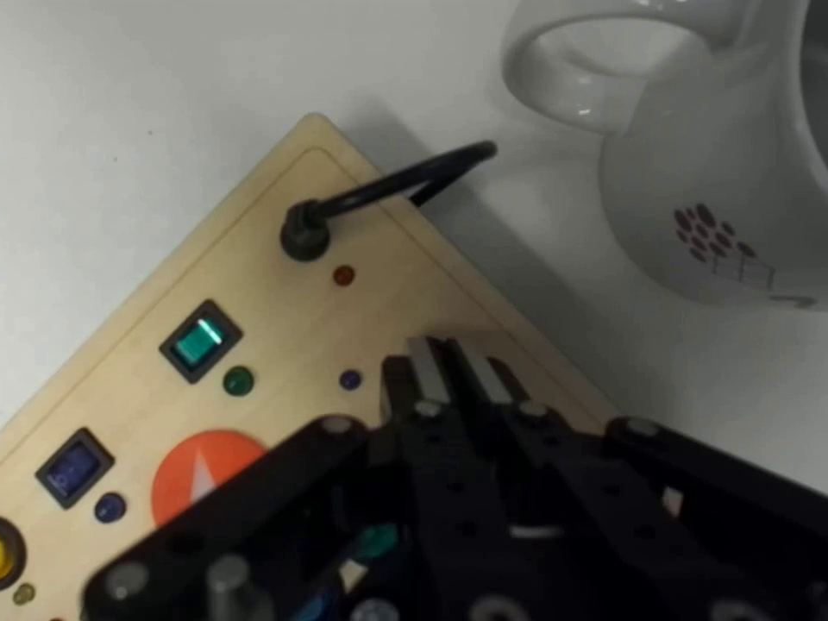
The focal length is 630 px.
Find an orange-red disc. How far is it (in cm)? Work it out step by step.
Position in the image: (210, 455)
Opposite edges: (151, 498), (243, 434)
Apparent size = √((243 - 151)² + (498 - 434)²) = 112 px
True size ≈ 3.4 cm
Distance from the camera = focal length · true size / apparent size = 630 · 3.4 / 112 = 19.1 cm
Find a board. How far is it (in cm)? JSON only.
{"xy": [322, 329], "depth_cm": 17.6}
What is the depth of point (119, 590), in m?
0.080
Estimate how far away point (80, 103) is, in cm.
21.3
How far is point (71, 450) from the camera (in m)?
0.186
